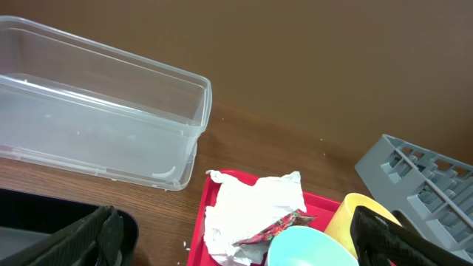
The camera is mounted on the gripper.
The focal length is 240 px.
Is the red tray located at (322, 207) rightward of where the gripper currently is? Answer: yes
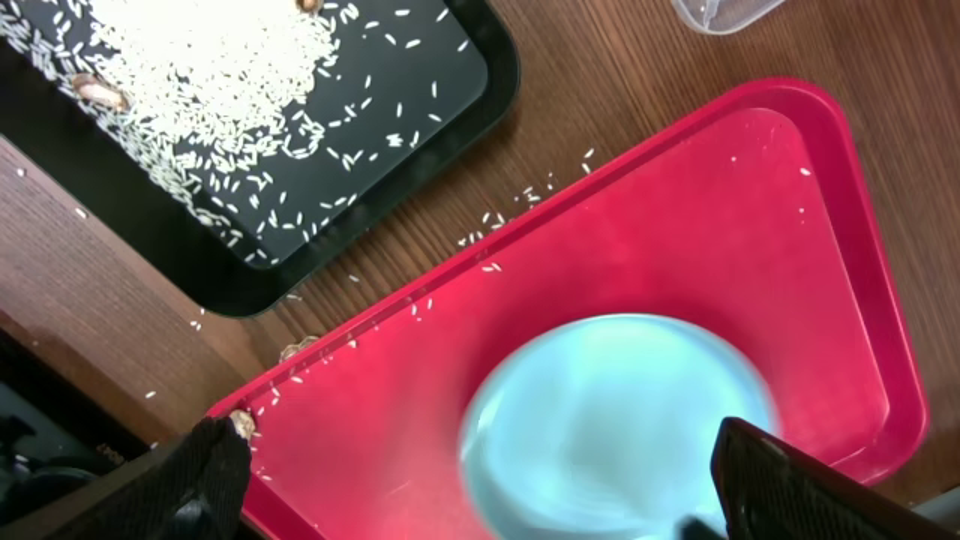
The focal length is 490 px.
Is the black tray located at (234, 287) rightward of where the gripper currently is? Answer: no
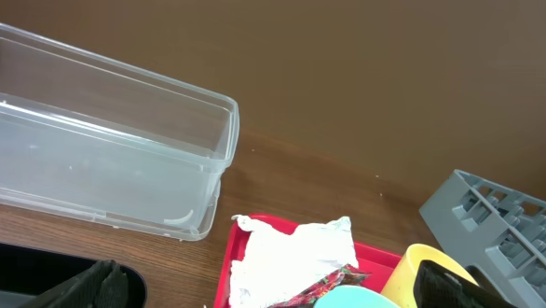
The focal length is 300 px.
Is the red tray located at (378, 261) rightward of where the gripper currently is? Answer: yes
